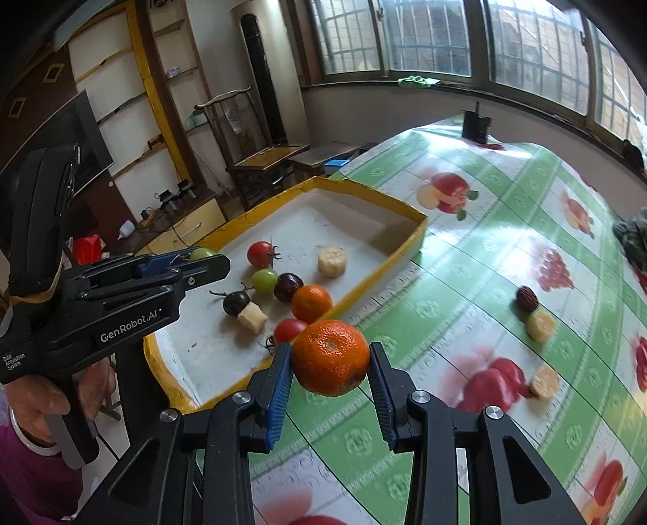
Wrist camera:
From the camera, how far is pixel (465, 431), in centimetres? 6.2 cm.
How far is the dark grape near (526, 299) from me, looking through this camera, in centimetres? Around 18.5 cm.
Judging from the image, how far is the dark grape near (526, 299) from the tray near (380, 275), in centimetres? I'd say 15.3 cm.
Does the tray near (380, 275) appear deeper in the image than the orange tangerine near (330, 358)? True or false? True
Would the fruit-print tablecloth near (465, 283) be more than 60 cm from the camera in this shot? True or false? False
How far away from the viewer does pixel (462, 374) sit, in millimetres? Depth: 171 mm.
